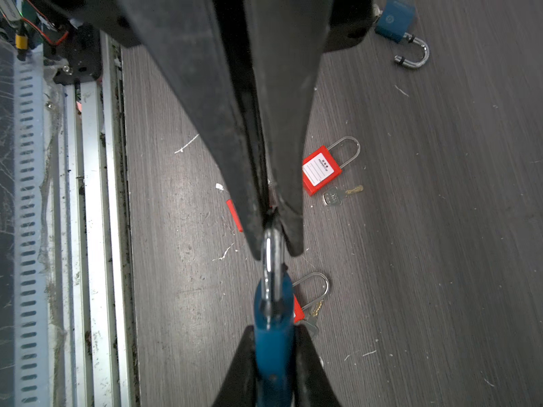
Which is more close to camera, the blue padlock @ (x=271, y=314) or the white label @ (x=319, y=169)?
a. the white label
b. the blue padlock
Answer:
b. the blue padlock
How far is the spot at (x=287, y=359) from me, looking through this camera in inches? A rough figure will do.
Answer:
3 in
The small silver-and-brass key @ (x=338, y=195) is it farther from camera than the silver metal shackle @ (x=273, y=253)?
a. No
b. Yes
Answer:
b. Yes
Distance of the spot at (x=460, y=369) from the lens?
a. 3 in
b. 1 in
c. 5 in
d. 10 in
Answer:
d. 10 in
